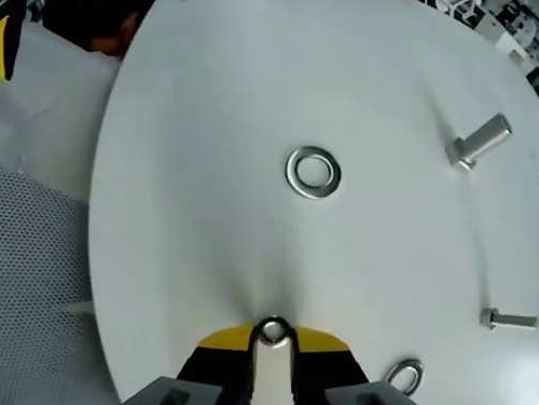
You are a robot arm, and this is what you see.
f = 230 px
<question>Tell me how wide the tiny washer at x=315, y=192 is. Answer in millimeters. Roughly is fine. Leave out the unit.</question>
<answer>35</answer>
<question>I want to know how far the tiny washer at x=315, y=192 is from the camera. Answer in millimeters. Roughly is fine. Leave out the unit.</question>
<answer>132</answer>
